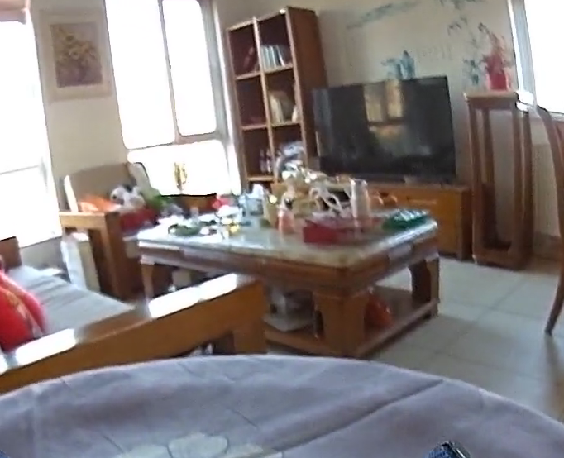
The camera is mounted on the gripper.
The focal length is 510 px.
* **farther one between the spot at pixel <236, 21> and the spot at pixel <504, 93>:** spot at pixel <236, 21>
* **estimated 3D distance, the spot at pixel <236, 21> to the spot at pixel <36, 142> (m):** 2.4
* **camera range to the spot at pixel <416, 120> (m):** 3.6
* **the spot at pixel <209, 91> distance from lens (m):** 4.7
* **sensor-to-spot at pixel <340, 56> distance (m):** 4.3
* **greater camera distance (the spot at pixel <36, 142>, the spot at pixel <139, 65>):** spot at pixel <139, 65>
